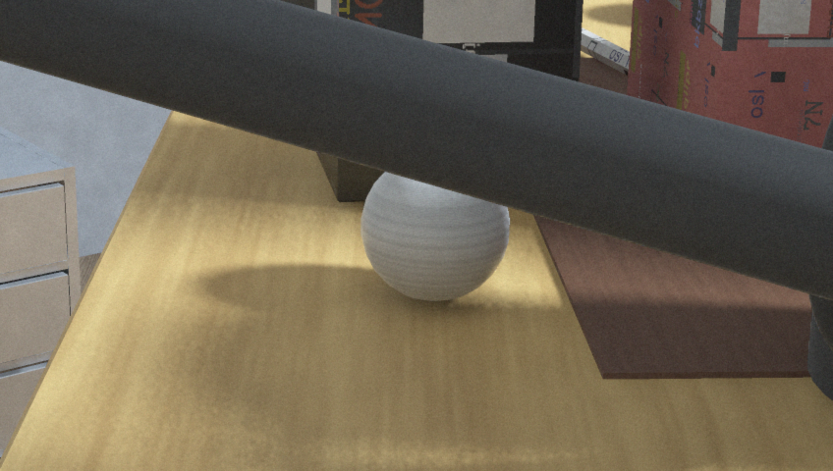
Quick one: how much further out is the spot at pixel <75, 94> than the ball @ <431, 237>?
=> By about 263.5 centimetres.
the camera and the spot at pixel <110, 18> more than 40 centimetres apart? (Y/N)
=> N
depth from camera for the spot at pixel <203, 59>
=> 27.1 centimetres from the camera.
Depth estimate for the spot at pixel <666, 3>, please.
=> Somewhere near 56.0 centimetres.
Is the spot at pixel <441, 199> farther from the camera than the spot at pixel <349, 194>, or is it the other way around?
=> The spot at pixel <349, 194>.
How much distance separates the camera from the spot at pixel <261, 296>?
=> Roughly 46.7 centimetres.
